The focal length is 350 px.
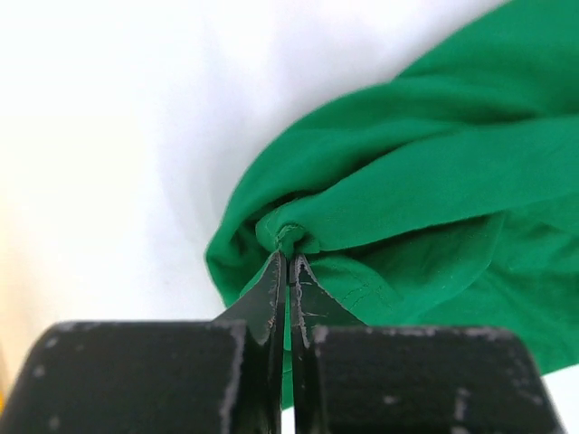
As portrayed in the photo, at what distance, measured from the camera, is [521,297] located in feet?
0.703

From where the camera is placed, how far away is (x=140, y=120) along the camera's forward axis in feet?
0.812

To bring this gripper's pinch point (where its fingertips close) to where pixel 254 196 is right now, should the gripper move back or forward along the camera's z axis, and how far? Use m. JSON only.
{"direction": "forward", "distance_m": 0.048}

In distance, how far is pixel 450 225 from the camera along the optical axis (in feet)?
0.679

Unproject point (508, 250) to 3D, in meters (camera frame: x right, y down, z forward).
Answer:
(0.134, 0.021, 0.215)

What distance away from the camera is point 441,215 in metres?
0.189

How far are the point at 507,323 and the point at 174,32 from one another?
29.0 centimetres

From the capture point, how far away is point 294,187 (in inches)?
7.81

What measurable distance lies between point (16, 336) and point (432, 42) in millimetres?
366

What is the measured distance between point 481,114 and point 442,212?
63 millimetres

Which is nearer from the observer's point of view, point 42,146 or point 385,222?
point 385,222

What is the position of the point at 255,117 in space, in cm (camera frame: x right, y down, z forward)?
(-2.3, -6.6, 23.7)

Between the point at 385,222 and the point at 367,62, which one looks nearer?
the point at 385,222

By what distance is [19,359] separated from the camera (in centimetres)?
27.3

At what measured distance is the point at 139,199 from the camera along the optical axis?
0.825 feet

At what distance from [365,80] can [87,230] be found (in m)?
0.222

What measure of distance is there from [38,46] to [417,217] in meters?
0.285

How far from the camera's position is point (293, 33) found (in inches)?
9.05

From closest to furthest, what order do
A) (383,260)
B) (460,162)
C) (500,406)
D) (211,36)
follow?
(500,406) < (460,162) < (383,260) < (211,36)

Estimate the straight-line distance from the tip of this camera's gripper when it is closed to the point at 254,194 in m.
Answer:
0.060

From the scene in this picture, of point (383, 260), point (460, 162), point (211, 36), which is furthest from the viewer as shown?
point (211, 36)

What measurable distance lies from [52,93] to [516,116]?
307 millimetres

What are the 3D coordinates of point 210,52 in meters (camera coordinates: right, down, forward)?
(-0.054, -0.110, 0.238)

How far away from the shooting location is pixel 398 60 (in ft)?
0.729

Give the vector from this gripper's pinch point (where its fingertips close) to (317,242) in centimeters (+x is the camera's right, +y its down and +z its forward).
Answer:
(1.6, -0.4, 3.2)

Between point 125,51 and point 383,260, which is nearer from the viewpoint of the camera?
point 383,260

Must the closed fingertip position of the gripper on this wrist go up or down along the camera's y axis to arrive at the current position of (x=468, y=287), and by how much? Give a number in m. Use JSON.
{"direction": "down", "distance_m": 0.027}
